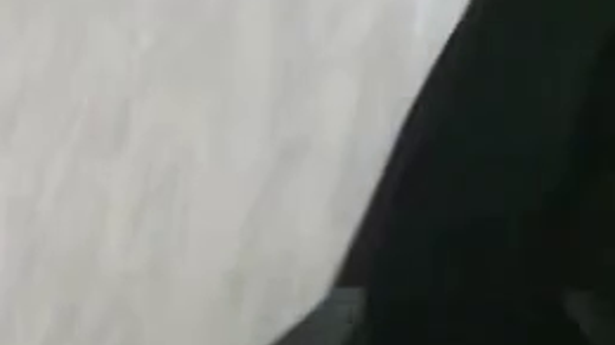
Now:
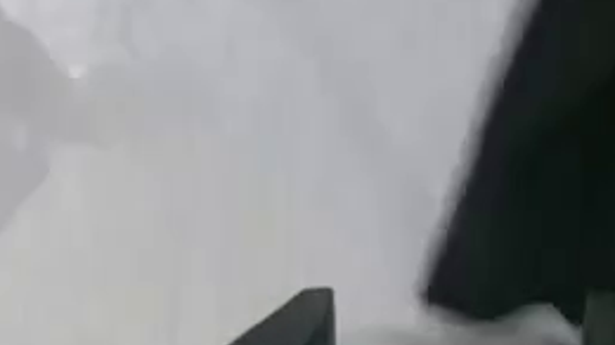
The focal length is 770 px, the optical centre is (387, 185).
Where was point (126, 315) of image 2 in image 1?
out of view
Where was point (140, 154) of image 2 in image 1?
out of view
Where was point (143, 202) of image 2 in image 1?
out of view
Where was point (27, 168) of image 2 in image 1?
out of view
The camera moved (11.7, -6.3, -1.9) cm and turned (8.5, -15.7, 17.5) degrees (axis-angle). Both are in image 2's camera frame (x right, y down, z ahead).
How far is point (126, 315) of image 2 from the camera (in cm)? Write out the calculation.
Match in image 1: out of view, so can't triangulate
Depth by eye: about 20.6 cm
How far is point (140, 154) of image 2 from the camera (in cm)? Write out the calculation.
Match in image 1: out of view, so can't triangulate
Depth by eye: about 22.8 cm
